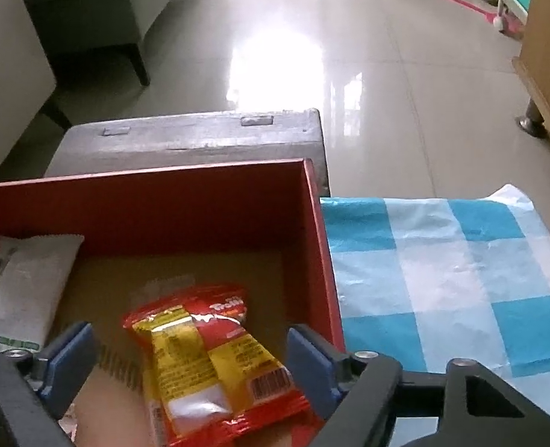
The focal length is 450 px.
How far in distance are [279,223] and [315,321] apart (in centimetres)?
8.7

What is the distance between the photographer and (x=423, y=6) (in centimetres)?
117.1

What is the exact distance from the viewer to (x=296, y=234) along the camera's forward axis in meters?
0.289

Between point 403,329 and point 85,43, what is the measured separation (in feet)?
2.768

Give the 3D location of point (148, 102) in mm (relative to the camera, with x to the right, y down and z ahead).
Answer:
(-260, -257, 894)

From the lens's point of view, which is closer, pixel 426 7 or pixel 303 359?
pixel 303 359

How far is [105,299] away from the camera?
27.4 centimetres

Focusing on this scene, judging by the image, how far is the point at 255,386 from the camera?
213 mm

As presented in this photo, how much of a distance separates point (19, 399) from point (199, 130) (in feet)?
1.236

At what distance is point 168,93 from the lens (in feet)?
2.999

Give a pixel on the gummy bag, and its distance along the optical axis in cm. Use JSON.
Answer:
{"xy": [216, 364], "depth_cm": 21.4}

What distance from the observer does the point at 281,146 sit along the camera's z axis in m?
0.397

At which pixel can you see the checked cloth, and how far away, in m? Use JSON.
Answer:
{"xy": [448, 255], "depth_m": 0.295}

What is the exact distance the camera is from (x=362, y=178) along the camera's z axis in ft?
2.336

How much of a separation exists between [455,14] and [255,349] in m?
1.256

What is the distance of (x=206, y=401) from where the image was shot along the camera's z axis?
0.204 metres

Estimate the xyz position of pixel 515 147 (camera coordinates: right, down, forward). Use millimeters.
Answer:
(451, -137, 739)

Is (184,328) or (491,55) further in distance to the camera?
(491,55)

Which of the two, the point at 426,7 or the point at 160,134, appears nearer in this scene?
the point at 160,134
